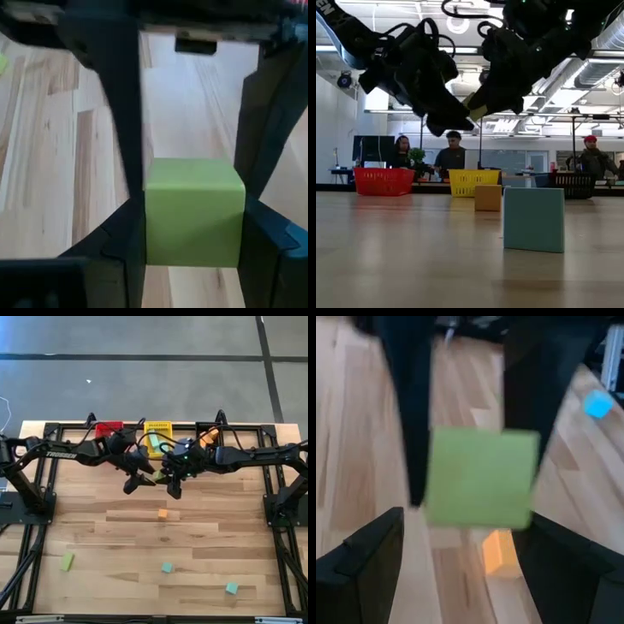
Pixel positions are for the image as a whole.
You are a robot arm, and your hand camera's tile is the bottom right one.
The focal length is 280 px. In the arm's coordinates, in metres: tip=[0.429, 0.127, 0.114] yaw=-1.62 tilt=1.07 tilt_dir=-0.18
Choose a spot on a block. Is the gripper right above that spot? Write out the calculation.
Block: at (481, 478)
Going straight down, the gripper lands at: (461, 520)
Error right in the image ≈ -0.005 m, ignoring height (the point only appears right of the landing spot because of the viewpoint)
Error up in the image ≈ -0.004 m
Image right, in the arm's axes = (cos(yaw), sin(yaw)) = (cos(-1.62), sin(-1.62)) = (-0.049, -0.999)
Image up, in the arm's axes = (-sin(yaw), cos(yaw)) = (0.999, -0.049)
Move = error right × image right + error up × image up = -0.005 × (-0.049, -0.999) + (-0.004) × (0.999, -0.049) = (-0.004, 0.005) m
Target = tip + move = (0.429, 0.127) + (-0.004, 0.005) = (0.425, 0.132) m
Length of the move = √((-0.004)² + 0.005²) = 0.006 m
Lined up (within 0.02 m)? 0.006 < 0.02, so yes
